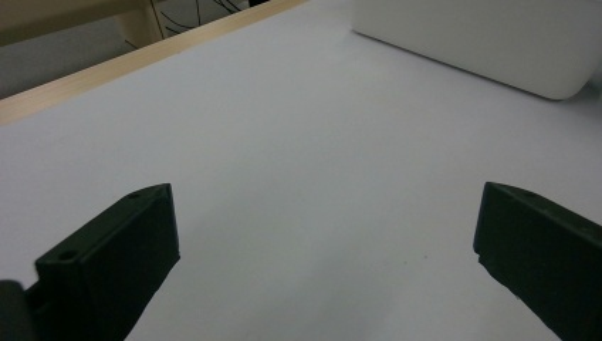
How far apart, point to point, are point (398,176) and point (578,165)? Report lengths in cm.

They're about 15.0 cm apart.

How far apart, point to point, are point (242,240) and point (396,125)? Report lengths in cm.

They're about 17.5 cm apart.

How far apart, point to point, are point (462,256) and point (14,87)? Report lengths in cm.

They're about 208.4 cm apart.

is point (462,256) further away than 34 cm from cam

no

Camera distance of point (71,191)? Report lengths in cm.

Roughly 22.8 cm.

